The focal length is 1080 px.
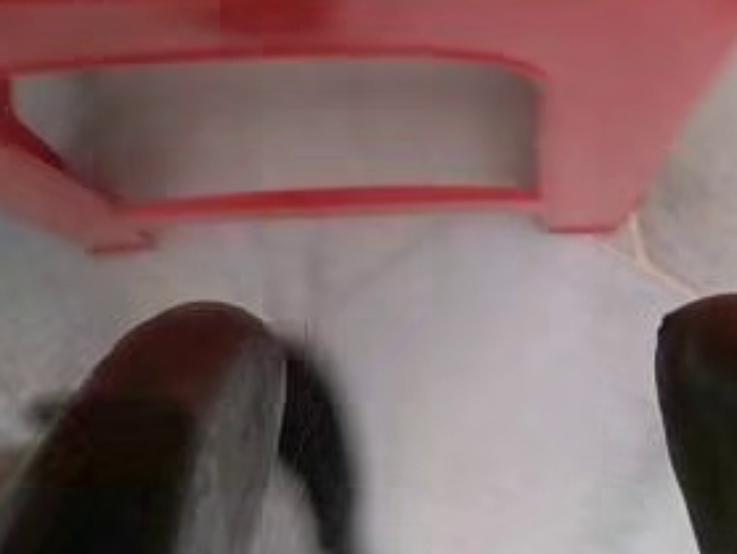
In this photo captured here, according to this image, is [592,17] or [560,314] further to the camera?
[560,314]

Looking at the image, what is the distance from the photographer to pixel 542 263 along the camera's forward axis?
1.998 ft

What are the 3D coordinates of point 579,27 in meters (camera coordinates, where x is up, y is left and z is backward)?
(0.053, -0.045, -0.225)

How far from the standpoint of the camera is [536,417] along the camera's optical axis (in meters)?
0.612

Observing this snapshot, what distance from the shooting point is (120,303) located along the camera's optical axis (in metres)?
0.624

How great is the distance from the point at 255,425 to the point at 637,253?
53.2 cm

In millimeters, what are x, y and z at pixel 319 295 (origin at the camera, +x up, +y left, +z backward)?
(-11, 28, -618)

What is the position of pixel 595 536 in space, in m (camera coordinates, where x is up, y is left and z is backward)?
(-0.149, -0.131, -0.612)

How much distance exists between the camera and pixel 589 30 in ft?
0.740

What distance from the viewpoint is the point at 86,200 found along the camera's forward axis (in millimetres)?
446

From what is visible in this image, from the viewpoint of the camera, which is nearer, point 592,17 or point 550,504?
point 592,17

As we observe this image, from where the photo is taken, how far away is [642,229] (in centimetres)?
60.5

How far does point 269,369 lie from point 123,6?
0.112 meters

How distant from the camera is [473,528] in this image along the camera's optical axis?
61.7 cm

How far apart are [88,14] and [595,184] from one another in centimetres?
27.9

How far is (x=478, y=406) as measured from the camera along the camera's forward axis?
24.17 inches

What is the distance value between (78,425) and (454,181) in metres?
0.542

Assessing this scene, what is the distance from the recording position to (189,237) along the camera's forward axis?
621 millimetres

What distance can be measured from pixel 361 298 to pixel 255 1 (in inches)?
16.68

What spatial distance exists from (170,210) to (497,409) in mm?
223
